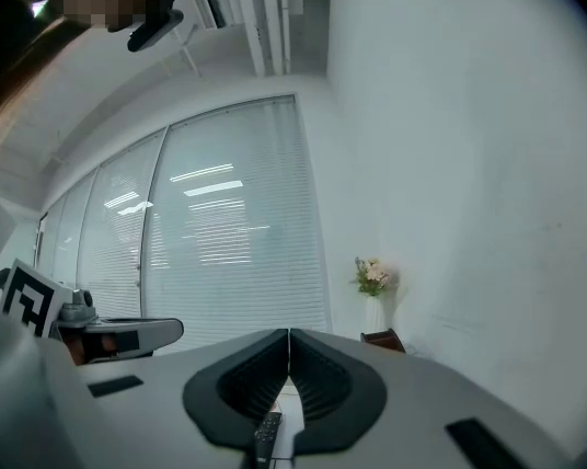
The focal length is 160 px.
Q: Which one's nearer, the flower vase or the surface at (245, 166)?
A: the flower vase
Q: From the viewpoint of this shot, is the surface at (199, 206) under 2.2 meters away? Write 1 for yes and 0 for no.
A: 1
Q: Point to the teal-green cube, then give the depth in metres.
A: I can't find the teal-green cube in this picture.
